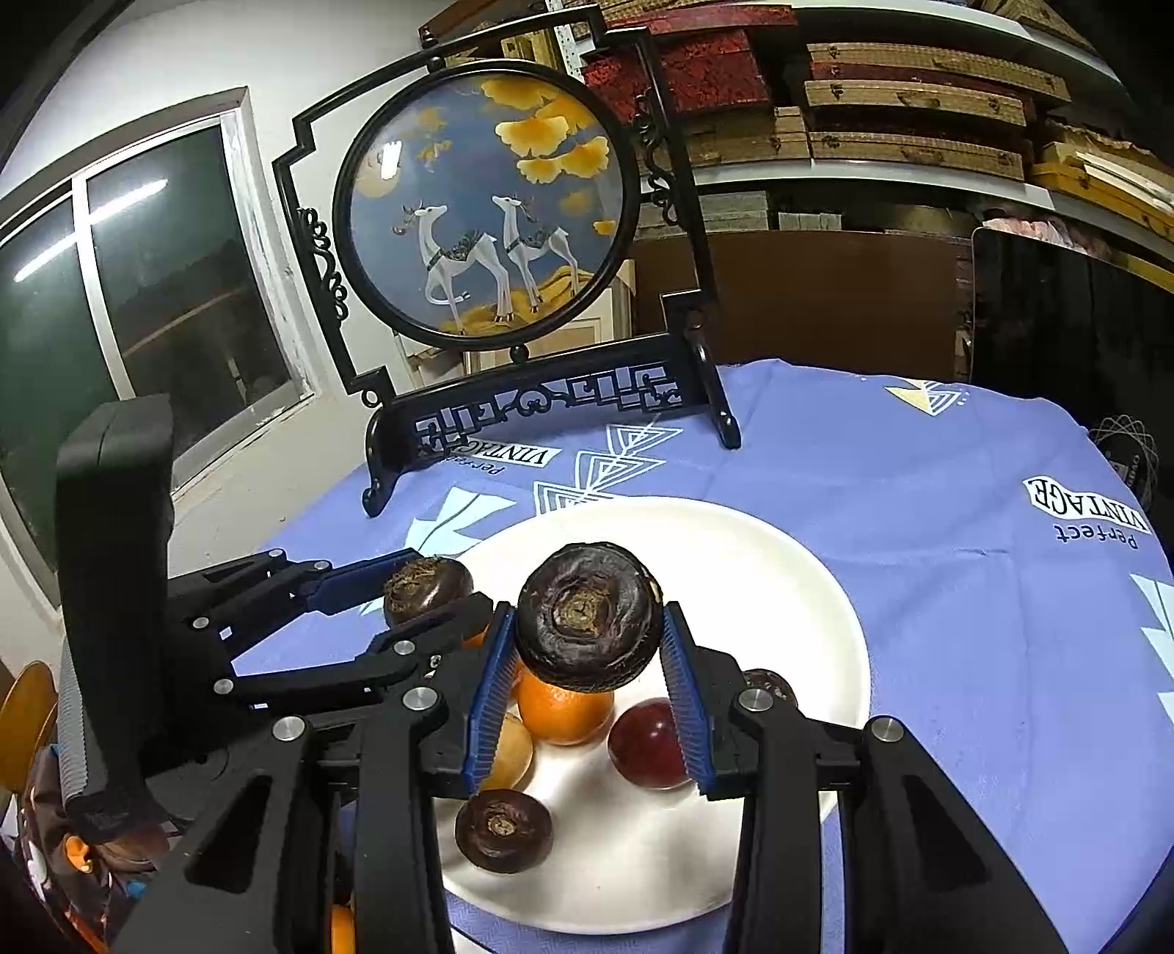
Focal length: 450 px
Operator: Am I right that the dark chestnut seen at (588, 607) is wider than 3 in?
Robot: No
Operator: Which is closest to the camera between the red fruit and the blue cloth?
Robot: red fruit
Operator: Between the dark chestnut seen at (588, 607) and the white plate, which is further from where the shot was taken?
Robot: white plate
